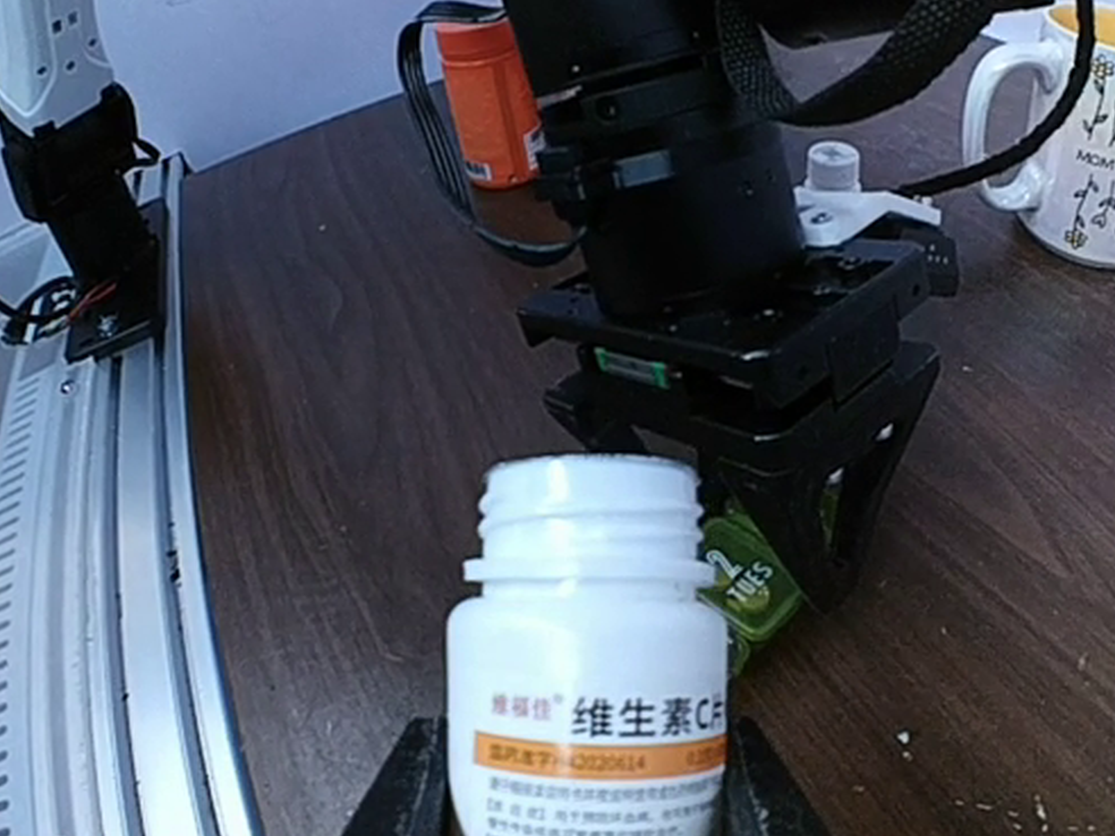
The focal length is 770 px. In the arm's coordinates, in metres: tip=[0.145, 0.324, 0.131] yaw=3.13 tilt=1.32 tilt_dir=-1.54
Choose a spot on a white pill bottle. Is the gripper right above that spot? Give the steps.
White pill bottle: pixel (585, 658)
Spot straight below the gripper: (592, 760)
Offset right in the image: about 0.004 m
Offset up in the image: about 0.000 m
Image right, in the arm's axes = (cos(yaw), sin(yaw)) = (cos(3.13), sin(3.13)) = (-1.000, 0.012)
Image up, in the arm's axes = (-sin(yaw), cos(yaw)) = (-0.012, -1.000)
Move = offset right * image right + offset up * image up = 0.004 * (-1.000, 0.012) + 0.000 * (-0.012, -1.000) = (-0.004, 0.000) m
Target = tip + move = (0.145, 0.324) + (-0.004, 0.000) = (0.141, 0.324) m
Length of the move = sqrt((-0.004)^2 + 0.000^2) = 0.004 m
Lined up (within 0.02 m)? 0.004 < 0.02, so yes
